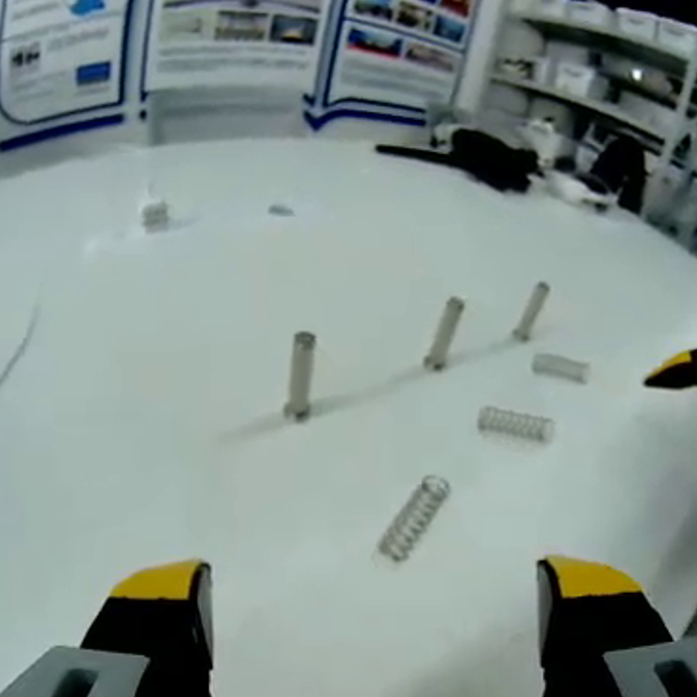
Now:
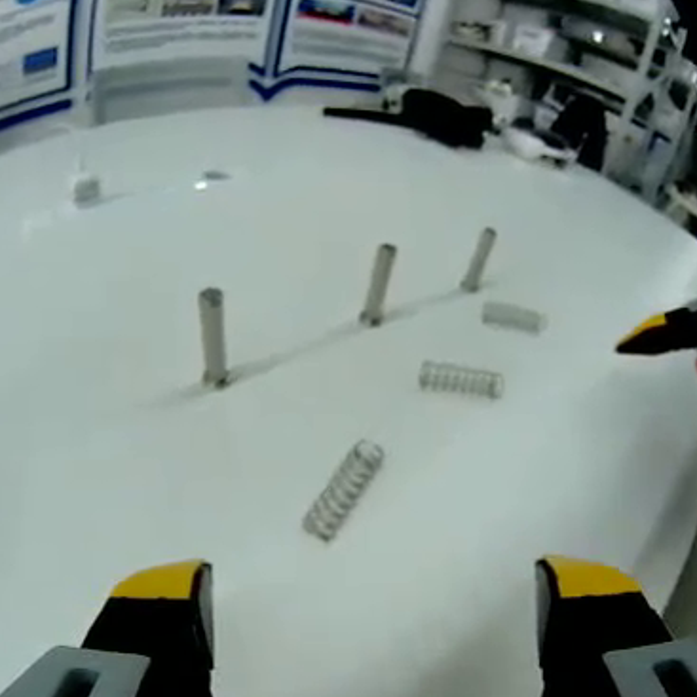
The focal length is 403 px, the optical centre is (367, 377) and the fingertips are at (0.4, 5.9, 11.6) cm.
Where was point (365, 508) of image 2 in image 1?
[432, 534]
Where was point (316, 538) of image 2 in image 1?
[388, 559]
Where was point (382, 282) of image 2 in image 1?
[448, 333]
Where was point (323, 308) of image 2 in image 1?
[392, 350]
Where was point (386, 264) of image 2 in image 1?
[453, 318]
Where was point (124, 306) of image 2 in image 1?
[201, 336]
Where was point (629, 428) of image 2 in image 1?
[660, 468]
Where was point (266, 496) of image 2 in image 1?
[344, 522]
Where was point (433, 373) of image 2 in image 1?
[491, 417]
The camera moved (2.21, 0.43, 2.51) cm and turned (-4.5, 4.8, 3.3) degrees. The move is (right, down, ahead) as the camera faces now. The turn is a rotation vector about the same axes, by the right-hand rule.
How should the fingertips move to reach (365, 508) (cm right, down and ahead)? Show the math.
Match in image 1: (432, 534)
Lens distortion: too large to triangulate
Estimated depth ≈ 18.2 cm
Right of the camera ≈ -0.1 cm
Down from the camera ≈ 6.1 cm
Offset = (right, down, depth) − fingertips = (-0.1, 6.1, 18.2) − (0.4, 5.9, 11.6) = (-0.5, 0.2, 6.6) cm
Would the fingertips close on that exact spot? no
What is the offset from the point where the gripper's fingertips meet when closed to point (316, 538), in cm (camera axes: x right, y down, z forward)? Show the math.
Match in image 1: (388, 559)
Lens distortion: too large to triangulate
Estimated depth ≈ 16.7 cm
Right of the camera ≈ -2.3 cm
Down from the camera ≈ 7.1 cm
Offset = (right, down, depth) − fingertips = (-2.3, 7.1, 16.7) − (0.4, 5.9, 11.6) = (-2.7, 1.2, 5.1) cm
Would the fingertips close on that exact spot? no
